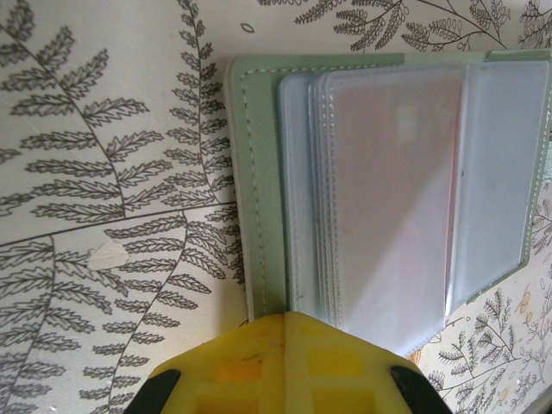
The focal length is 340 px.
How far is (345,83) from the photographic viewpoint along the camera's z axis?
81 mm

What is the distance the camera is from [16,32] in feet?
0.176

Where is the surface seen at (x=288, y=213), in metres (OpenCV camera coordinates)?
(0.002, 0.001, 0.084)

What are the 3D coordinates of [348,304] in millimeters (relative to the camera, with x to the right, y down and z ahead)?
(20, 29, 99)

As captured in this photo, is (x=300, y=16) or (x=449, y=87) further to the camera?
(x=449, y=87)

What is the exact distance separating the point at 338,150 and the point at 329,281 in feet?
0.118

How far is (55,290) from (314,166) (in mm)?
62

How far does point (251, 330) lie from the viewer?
0.080 m

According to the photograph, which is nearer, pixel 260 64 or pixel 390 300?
pixel 260 64

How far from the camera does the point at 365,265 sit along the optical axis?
0.327 ft

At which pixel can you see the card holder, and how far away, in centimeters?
[259, 172], 7.9 centimeters

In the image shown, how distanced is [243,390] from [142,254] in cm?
3.5

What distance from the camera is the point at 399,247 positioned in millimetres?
108

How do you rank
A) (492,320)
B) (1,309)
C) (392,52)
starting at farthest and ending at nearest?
1. (492,320)
2. (392,52)
3. (1,309)

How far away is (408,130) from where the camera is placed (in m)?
0.096

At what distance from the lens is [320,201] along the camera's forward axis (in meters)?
0.086

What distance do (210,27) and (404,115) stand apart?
56 millimetres

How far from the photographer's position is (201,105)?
72 mm
